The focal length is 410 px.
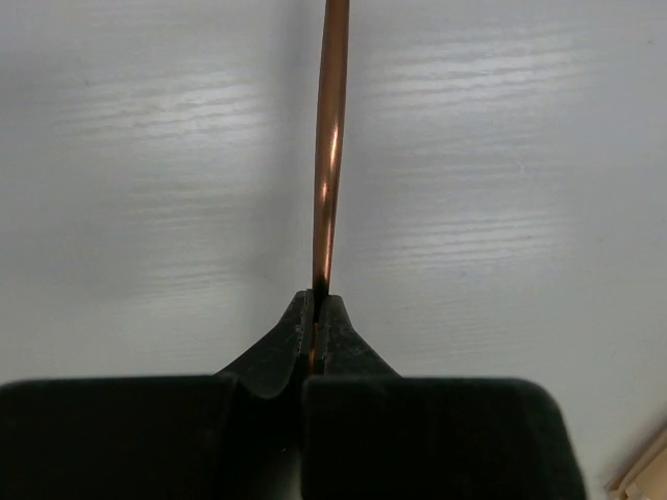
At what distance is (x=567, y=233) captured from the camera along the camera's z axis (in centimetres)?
18.8

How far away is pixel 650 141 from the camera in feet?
0.576

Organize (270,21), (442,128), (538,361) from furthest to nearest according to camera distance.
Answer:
(538,361)
(442,128)
(270,21)

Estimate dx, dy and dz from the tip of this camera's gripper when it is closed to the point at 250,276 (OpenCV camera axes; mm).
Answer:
(-32, -7, 30)

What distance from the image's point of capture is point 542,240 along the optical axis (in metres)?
0.188

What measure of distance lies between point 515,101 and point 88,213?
17.8cm

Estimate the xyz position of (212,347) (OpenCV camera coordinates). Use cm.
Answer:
(-5.8, 4.3, 19.1)

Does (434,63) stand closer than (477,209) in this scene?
Yes

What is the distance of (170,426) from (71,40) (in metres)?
0.161

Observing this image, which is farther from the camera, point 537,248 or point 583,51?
point 537,248

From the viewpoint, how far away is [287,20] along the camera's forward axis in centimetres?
14.5

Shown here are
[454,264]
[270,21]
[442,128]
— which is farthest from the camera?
[454,264]

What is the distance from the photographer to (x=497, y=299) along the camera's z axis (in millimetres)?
198

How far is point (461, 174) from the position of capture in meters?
0.173

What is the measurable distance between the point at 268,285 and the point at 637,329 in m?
0.193

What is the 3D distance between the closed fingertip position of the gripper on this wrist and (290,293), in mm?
38

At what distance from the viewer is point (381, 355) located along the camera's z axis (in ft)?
0.665

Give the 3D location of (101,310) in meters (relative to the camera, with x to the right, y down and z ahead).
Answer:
(-0.104, 0.024, 0.178)

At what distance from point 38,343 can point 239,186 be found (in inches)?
4.60

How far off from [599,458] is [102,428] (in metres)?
0.299

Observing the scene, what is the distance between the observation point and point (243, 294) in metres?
0.182

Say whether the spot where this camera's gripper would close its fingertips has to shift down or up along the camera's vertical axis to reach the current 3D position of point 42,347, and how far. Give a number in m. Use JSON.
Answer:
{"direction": "down", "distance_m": 0.025}

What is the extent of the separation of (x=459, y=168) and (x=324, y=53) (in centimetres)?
7.1

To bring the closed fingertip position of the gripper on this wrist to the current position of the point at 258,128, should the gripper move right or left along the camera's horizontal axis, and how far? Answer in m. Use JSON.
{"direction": "left", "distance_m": 0.024}

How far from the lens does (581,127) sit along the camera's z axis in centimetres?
17.0

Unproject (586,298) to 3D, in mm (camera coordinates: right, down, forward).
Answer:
(125, 21, 203)
